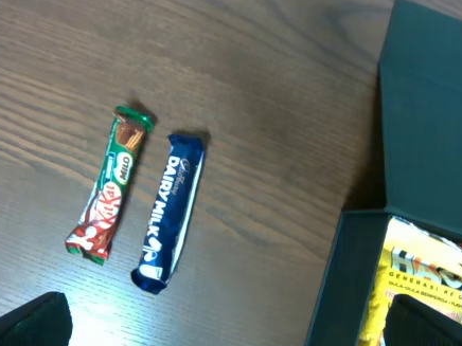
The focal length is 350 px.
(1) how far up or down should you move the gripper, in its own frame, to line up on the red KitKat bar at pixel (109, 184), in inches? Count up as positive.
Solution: -2.2
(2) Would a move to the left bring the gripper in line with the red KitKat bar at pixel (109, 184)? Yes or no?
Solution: Yes.
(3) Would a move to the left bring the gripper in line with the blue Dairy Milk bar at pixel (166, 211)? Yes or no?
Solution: Yes.
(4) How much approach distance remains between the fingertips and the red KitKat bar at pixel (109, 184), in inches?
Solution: 7.8
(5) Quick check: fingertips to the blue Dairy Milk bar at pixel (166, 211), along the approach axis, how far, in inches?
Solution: 7.6
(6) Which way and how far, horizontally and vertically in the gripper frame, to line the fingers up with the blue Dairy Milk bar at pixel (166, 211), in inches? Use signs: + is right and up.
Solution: (-2.0, -3.1)
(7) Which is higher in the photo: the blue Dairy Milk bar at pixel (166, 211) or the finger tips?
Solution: The blue Dairy Milk bar at pixel (166, 211).
